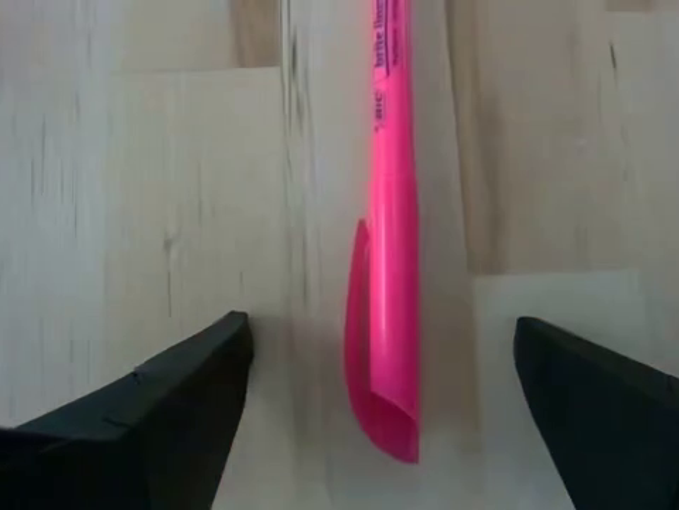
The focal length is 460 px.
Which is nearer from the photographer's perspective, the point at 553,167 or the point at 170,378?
the point at 170,378

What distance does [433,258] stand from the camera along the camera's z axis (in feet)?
0.368

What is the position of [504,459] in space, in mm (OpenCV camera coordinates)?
(39, 48, 106)

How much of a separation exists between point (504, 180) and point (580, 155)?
0.021 m

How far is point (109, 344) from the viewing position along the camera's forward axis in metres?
0.109

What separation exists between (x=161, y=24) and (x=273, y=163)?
0.047 meters

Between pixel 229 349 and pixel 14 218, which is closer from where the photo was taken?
pixel 229 349

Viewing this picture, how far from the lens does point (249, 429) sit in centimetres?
10.7

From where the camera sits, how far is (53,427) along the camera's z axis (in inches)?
2.25

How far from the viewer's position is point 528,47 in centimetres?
11.9

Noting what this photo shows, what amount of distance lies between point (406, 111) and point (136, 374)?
80 millimetres

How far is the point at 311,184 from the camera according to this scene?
11.4 centimetres

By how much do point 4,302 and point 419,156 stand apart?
0.350 feet

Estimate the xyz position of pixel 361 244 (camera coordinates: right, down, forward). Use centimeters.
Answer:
(0.5, -0.3, 11.0)

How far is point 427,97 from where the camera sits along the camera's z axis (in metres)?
0.117

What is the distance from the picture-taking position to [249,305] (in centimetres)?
11.1

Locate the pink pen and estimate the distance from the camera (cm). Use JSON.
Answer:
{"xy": [384, 255], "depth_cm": 10.3}
